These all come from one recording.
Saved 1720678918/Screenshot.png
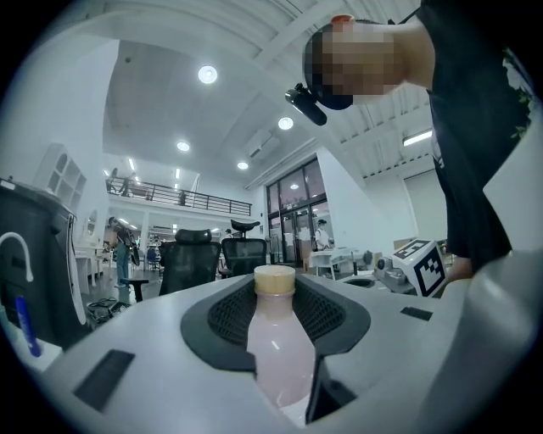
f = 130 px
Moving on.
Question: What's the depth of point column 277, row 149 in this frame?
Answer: 5.82 metres

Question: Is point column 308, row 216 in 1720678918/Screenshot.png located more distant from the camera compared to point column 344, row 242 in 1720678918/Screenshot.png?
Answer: yes

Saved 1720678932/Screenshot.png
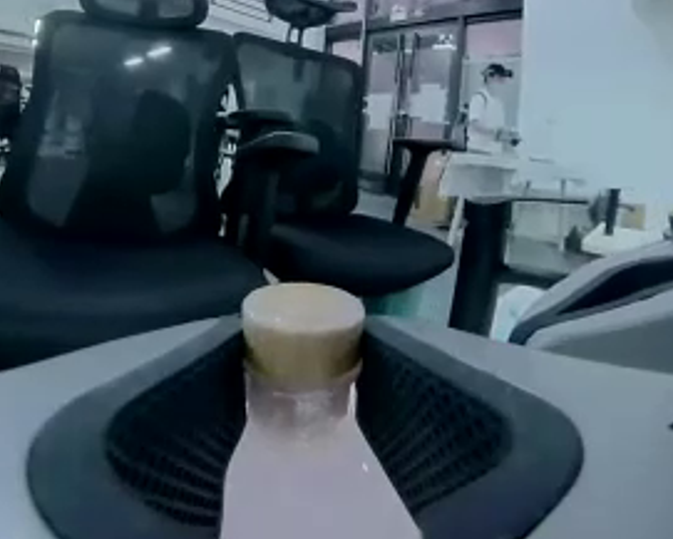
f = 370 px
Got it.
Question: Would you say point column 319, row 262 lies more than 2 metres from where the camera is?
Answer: no

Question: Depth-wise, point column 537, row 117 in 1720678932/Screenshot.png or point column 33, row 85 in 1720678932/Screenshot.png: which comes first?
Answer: point column 33, row 85 in 1720678932/Screenshot.png

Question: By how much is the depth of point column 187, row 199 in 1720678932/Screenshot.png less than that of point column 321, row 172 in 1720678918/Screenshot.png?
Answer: 3.76 metres

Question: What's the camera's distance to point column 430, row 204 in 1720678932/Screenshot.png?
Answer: 4.17 metres

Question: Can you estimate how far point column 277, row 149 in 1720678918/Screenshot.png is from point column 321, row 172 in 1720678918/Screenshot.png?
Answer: 2.55 metres

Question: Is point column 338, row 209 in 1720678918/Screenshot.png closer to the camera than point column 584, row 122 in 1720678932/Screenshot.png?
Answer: no

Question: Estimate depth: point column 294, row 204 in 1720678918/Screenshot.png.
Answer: 5.84 metres

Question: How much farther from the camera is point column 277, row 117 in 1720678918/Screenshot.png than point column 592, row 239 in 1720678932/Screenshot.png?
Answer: 2.96 metres

